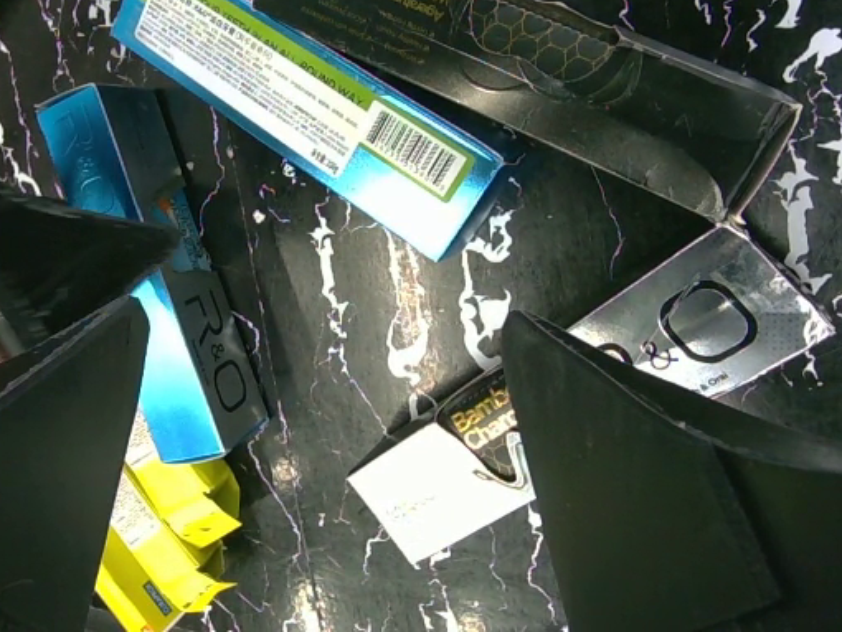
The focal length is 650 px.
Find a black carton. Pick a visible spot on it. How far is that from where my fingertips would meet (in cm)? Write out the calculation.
Where the fingertips would meet: pixel (317, 327), depth ≈ 14.9 cm
Black carton: pixel (676, 124), depth ≈ 19.6 cm
Ahead = object depth − fingertip depth = 19.6 − 14.9 = 4.7 cm
Right of the fingertips ≈ 10.9 cm
Down from the fingertips ≈ -5.6 cm
Total distance = √(ahead² + right² + down²) = √(4.7² + 10.9² + (-5.6)²) = 13.1 cm
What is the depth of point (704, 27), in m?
0.230
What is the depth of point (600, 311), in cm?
22.4
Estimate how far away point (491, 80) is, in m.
0.219
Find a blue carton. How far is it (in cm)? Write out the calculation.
Location: (111, 149)
Edges: (89, 86), (219, 456)
Size in pixels = √((219 − 89)² + (456 − 86)²) = 392 px
Physical size ≈ 18.4 cm
Depth = focal length × physical size ÷ size in pixels = 650 × 18.4 ÷ 392 = 30.5 cm
